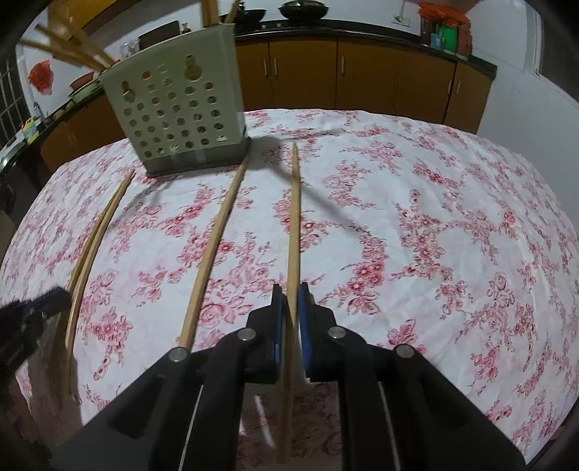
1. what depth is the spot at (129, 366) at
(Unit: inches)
about 4.0 inches
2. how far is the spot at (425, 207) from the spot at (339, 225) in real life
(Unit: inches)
about 3.4 inches
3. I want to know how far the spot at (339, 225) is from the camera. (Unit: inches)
about 6.4 inches
